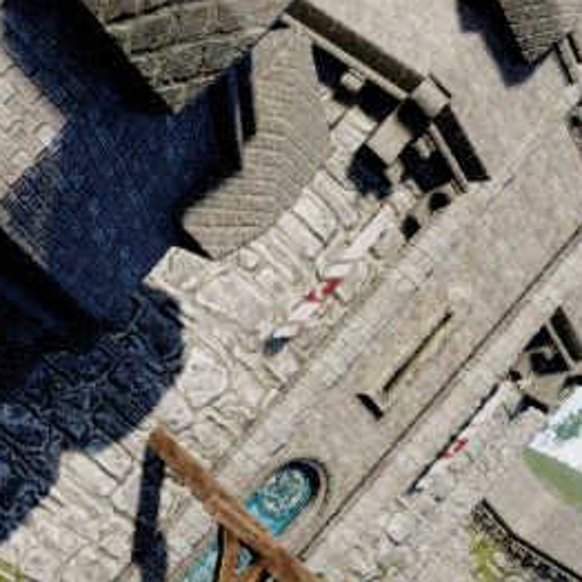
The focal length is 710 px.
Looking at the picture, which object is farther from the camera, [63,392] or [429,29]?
[429,29]

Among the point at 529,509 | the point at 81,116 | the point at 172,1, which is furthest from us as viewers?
the point at 529,509

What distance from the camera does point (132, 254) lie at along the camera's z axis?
7084mm

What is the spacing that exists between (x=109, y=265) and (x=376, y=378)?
23.7 feet

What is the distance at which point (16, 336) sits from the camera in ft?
20.8

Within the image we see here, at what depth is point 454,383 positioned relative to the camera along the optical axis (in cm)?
1395

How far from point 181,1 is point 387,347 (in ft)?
30.7

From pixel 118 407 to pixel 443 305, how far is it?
6122 mm

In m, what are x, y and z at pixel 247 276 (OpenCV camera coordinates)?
(-0.74, -0.17, 11.37)

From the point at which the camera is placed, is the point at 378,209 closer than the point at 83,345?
No

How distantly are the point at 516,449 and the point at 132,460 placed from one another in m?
14.2

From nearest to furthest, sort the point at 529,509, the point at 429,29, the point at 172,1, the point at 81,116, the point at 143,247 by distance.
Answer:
the point at 172,1 → the point at 81,116 → the point at 143,247 → the point at 429,29 → the point at 529,509

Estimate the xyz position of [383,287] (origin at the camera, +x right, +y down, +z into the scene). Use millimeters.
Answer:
(1413, 31, 12208)

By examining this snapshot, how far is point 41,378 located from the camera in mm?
10816

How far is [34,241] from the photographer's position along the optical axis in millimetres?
5345

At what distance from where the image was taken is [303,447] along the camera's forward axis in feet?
41.2

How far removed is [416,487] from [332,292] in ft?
15.2

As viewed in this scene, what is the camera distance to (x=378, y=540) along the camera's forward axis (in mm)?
14327

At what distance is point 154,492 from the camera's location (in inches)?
437

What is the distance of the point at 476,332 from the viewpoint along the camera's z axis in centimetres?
1423

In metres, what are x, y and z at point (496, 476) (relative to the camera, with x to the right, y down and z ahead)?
(5.82, 5.53, 21.48)

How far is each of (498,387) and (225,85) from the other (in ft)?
35.3

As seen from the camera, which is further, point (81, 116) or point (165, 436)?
point (165, 436)
